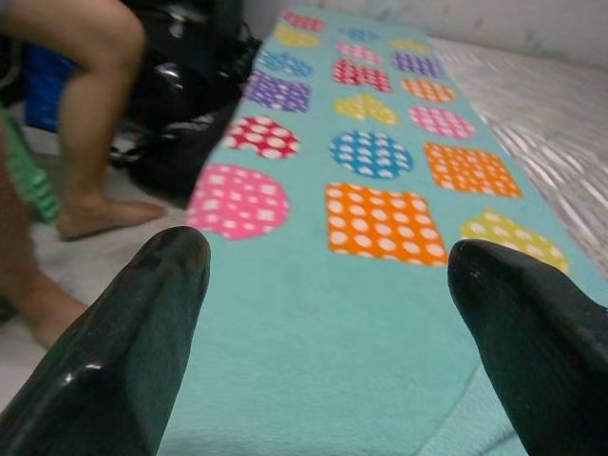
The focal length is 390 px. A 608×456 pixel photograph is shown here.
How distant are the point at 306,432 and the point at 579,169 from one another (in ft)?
2.274

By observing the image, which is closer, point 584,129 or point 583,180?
point 583,180

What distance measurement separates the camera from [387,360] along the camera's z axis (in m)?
0.323

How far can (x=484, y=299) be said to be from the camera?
0.085 meters

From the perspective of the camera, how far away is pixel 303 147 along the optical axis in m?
0.582

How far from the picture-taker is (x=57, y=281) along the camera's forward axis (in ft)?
2.769

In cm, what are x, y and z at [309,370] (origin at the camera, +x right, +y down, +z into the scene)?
(0.1, 11.2, 30.6)

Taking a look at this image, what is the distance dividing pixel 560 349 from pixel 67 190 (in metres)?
0.985

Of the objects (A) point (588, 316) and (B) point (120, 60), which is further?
(B) point (120, 60)

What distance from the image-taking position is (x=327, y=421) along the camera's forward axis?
0.906 ft

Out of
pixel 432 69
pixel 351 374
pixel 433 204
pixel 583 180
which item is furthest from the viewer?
pixel 432 69

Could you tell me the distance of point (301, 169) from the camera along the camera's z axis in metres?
0.534

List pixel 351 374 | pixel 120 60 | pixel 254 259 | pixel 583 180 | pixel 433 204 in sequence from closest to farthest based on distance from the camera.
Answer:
pixel 351 374 → pixel 254 259 → pixel 433 204 → pixel 583 180 → pixel 120 60

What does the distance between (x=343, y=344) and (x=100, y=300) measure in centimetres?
28.4

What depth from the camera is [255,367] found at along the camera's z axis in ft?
0.988

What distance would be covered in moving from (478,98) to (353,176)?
53.8cm

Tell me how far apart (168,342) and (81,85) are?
0.917m

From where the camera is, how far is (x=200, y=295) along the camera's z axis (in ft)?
0.330

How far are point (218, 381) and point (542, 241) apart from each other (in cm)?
43.1

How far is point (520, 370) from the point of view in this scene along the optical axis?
72mm

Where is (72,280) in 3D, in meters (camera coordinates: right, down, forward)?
(-0.518, 0.115, 0.851)

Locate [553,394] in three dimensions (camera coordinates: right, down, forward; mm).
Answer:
(40, 27, 64)

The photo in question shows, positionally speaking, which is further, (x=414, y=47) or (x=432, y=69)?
(x=414, y=47)
